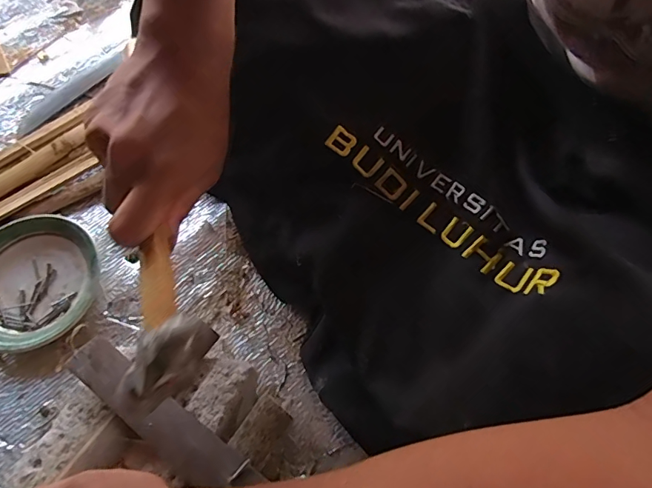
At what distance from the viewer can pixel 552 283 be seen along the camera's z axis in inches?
11.01

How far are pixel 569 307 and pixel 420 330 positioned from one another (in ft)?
0.323

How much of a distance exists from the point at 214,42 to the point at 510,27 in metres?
0.250

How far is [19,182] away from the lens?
0.497m

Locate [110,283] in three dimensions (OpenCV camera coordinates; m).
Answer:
(-0.217, 0.039, 0.453)

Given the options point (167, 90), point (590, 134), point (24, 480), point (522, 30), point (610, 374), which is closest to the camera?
point (610, 374)

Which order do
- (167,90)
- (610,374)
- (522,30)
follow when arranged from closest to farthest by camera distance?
(610,374) → (167,90) → (522,30)

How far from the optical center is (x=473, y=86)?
14.17 inches

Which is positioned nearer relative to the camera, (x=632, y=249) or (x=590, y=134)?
(x=632, y=249)

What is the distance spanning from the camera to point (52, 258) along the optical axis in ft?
1.494

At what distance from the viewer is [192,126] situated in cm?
26.5

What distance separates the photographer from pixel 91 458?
0.972ft

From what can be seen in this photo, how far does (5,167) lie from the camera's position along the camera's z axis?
0.504 metres

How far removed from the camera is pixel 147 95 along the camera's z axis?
0.848 ft

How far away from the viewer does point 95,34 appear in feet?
2.000

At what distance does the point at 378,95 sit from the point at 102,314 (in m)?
0.329

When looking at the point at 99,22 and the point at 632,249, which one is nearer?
the point at 632,249

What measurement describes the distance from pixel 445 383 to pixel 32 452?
0.913 ft

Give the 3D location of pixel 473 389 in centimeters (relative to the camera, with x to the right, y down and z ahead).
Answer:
(9.0, 8.8, 27.8)

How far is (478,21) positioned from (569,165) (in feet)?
0.460

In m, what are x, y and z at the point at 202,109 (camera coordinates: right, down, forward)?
(-0.077, -0.085, 0.277)

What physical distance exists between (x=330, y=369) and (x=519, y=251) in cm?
17.2

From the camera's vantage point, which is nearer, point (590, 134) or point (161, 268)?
point (161, 268)
